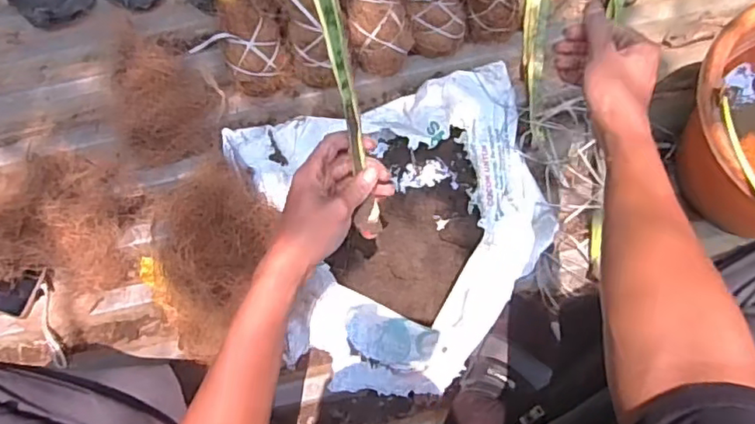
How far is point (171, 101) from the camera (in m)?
0.788
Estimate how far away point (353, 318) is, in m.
0.704
